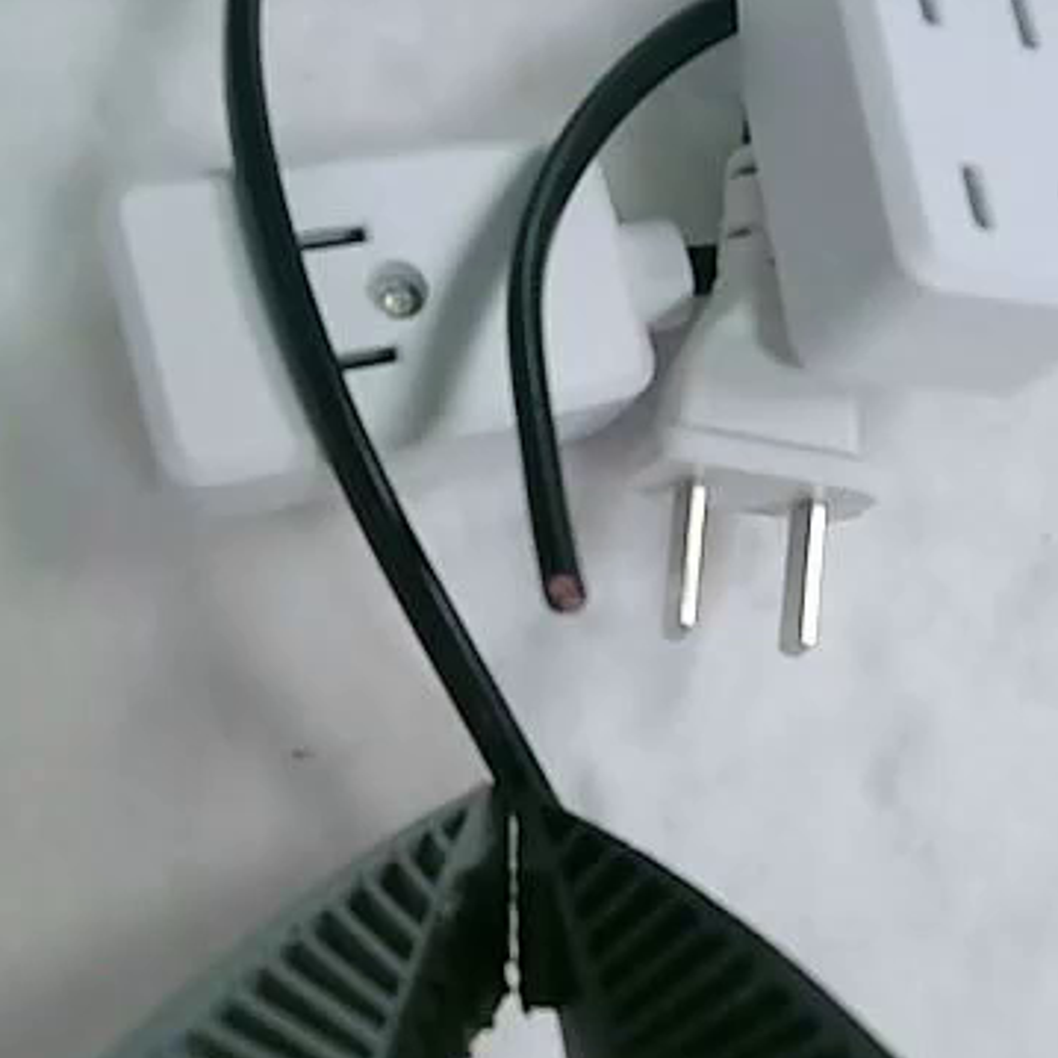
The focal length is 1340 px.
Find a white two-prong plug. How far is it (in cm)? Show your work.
Pixel: (758, 440)
Opposite edges: (664, 379), (863, 422)
Span in pixels = √((863 − 664)² + (422 − 379)²) = 204 px
Real span ≈ 2.0 cm
Depth = focal length × real span / span in pixels = 1340 × 2.0 / 204 = 13.1 cm
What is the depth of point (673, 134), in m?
0.143
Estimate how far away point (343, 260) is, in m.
0.124
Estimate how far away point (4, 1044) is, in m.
0.125
